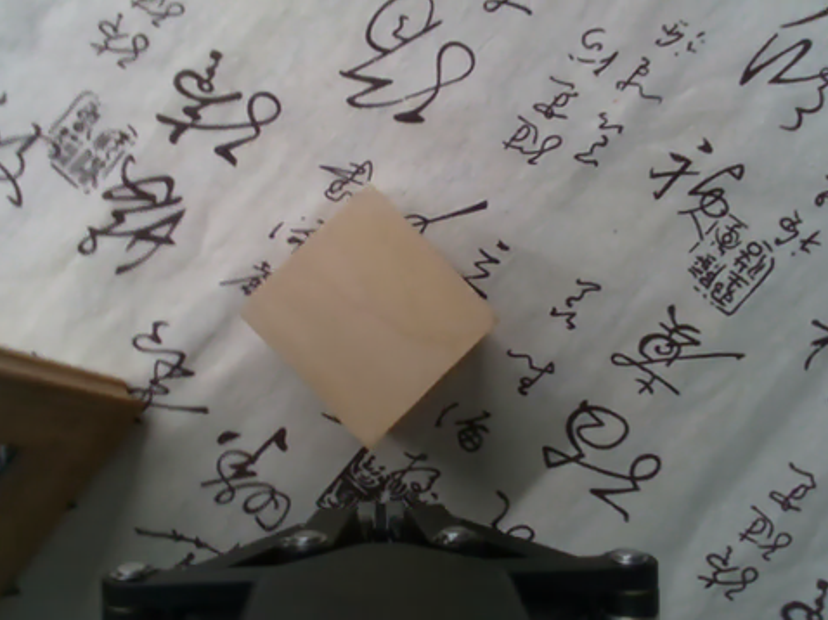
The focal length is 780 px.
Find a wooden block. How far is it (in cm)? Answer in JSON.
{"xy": [368, 317], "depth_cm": 24.6}
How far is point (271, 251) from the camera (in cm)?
30.6
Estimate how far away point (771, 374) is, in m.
0.308
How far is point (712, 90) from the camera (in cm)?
31.0
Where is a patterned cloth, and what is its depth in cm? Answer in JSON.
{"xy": [737, 153], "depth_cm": 30.9}
